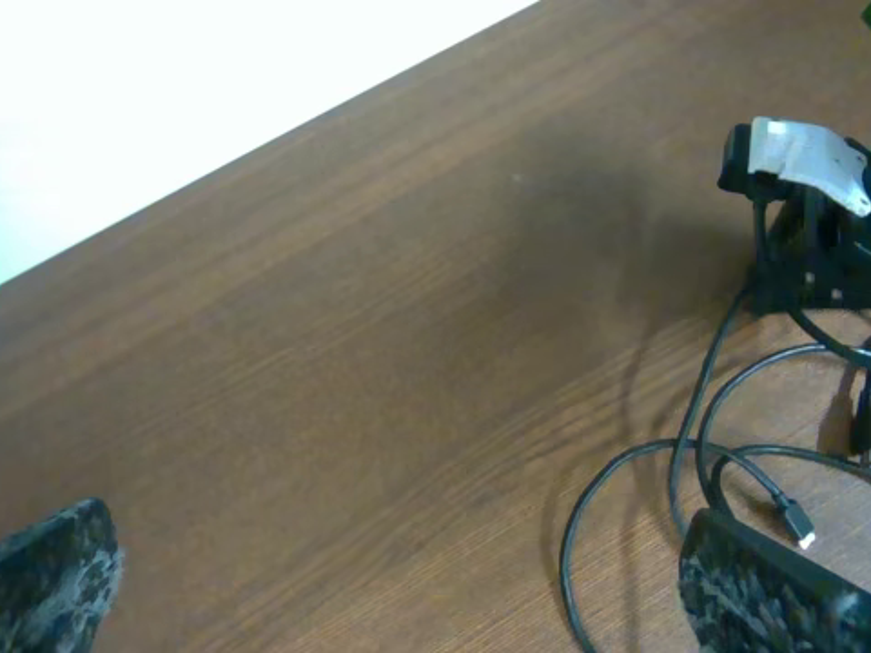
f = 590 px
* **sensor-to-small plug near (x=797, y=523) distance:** 0.356 meters
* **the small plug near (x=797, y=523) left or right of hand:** Right
